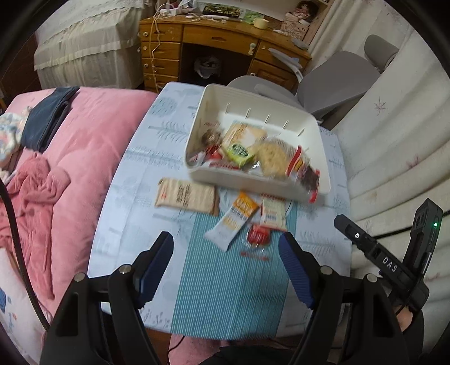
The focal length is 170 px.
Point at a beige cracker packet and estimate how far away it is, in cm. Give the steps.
Pixel: (185, 196)
Edge pixels: (157, 191), (216, 200)
Size in pixels = sqrt((216 - 157)^2 + (200 - 191)^2) = 60 px
True size: about 12.4 cm
Depth = focal length * true size / size in pixels = 170 * 12.4 / 60 = 35.1 cm
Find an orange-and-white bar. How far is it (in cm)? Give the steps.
Pixel: (233, 222)
Edge pixels: (214, 243), (250, 197)
Size in pixels = sqrt((250 - 214)^2 + (243 - 197)^2) = 58 px
True size: about 12.1 cm
Depth = focal length * true size / size in pixels = 170 * 12.1 / 58 = 35.5 cm
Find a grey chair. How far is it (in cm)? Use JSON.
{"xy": [337, 81], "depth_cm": 52.6}
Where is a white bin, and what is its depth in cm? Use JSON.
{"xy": [254, 184], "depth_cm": 33.6}
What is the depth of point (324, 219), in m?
0.409
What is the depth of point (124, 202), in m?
0.326
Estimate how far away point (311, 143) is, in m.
0.427
